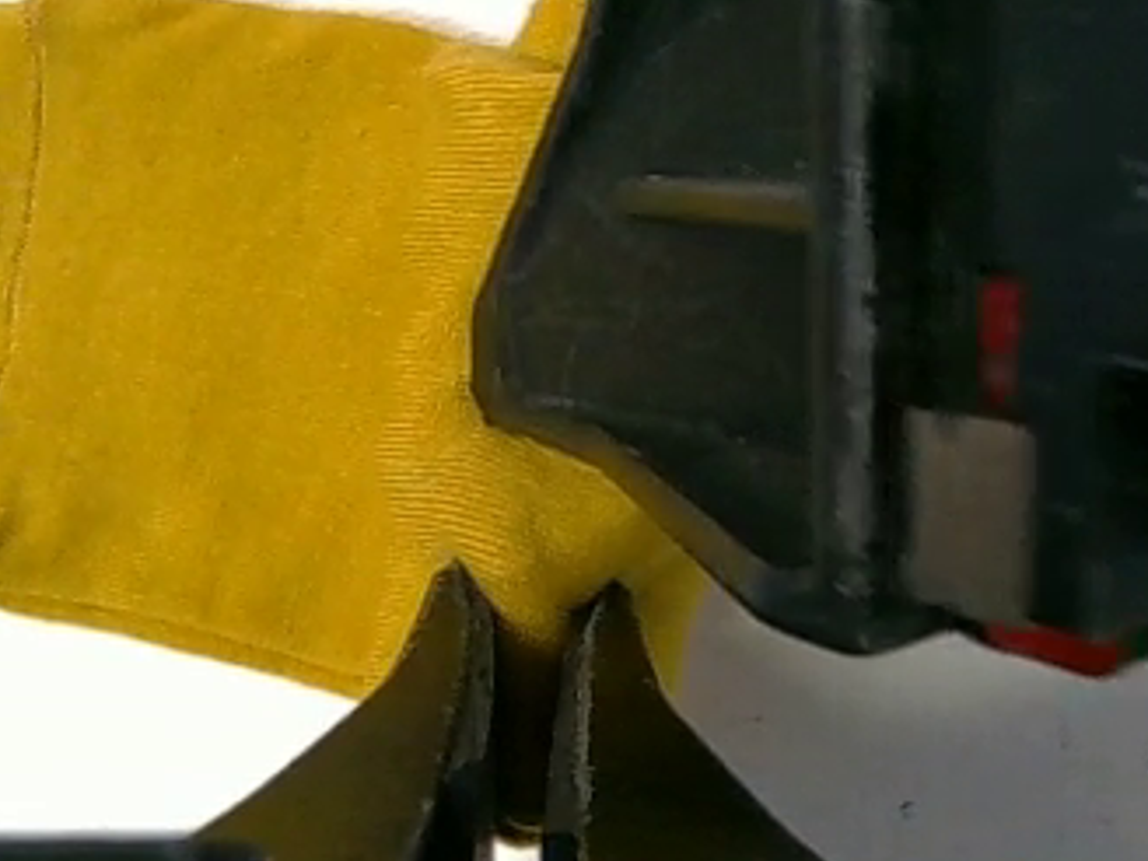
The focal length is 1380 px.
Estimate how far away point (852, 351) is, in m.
0.07
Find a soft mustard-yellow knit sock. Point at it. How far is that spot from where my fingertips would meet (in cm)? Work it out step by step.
Where the fingertips would meet: at (552, 609), depth ≈ 14.9 cm
Soft mustard-yellow knit sock: at (173, 236), depth ≈ 17.7 cm
Ahead = object depth − fingertip depth = 17.7 − 14.9 = 2.8 cm
Right of the fingertips ≈ -5.0 cm
Down from the fingertips ≈ -4.5 cm
Straight-line distance = √(ahead² + right² + down²) = √(2.8² + (-5.0)² + (-4.5)²) = 7.3 cm
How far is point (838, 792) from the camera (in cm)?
16.6
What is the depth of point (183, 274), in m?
0.18
